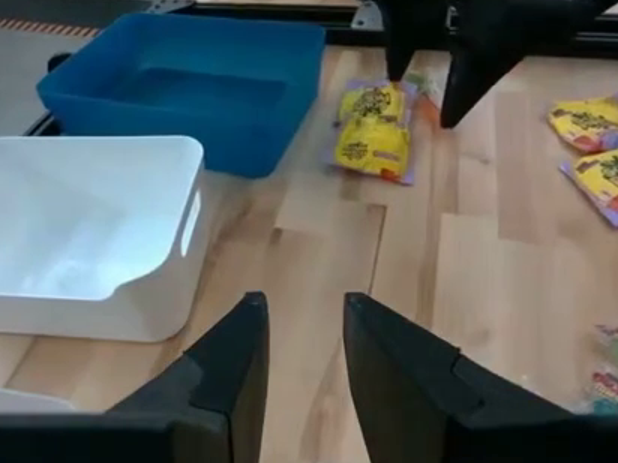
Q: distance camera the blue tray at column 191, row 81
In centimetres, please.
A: Close to 58.2 cm.
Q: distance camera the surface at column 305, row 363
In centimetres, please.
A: Close to 32.2 cm.
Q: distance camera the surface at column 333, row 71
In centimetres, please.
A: Close to 58.0 cm.
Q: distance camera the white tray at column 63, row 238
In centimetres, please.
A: Close to 39.7 cm.
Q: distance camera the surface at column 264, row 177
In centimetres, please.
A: Close to 45.1 cm.
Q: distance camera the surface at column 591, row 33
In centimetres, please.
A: Close to 57.6 cm.
